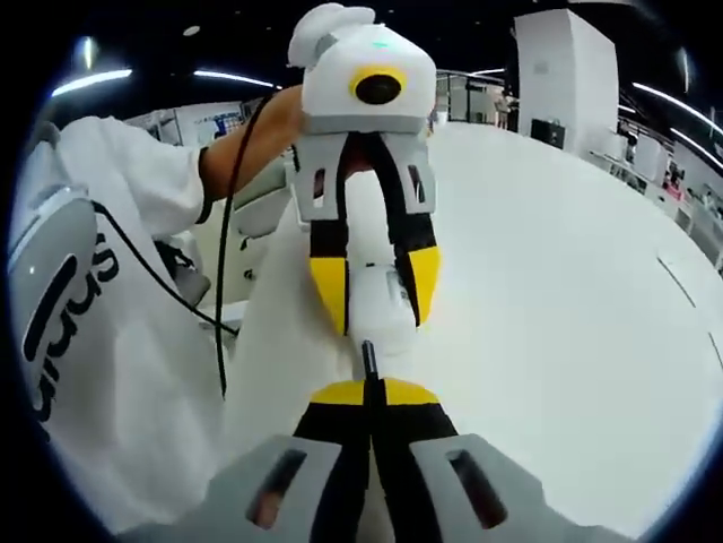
depth from camera for point <369, 93>
Tell me briefly.
Point <369, 93> has a depth from the camera of 9.2 cm.
depth from camera for point <330, 129>
Tell me briefly.
Point <330, 129> has a depth from the camera of 11.9 cm.
depth from camera for point <269, 86>
Tell me briefly.
Point <269, 86> has a depth from the camera of 472.2 cm.
depth from camera for point <462, 149>
Tell me briefly.
Point <462, 149> has a depth from the camera of 61.6 cm.
depth from camera for point <258, 92>
Tell me briefly.
Point <258, 92> has a depth from the camera of 471.0 cm.
depth from camera for point <546, 130>
Tell me briefly.
Point <546, 130> has a depth from the camera of 174.1 cm.
If I'm looking through this camera, how far away is point <306, 274>? Tell me briefly.
The z-distance from the camera to point <306, 274> is 21.6 cm.
Checking: how far is point <258, 92> from point <369, 93>? Tell me briefly.
The Euclidean distance from point <258, 92> to point <369, 93> measures 772.0 cm.
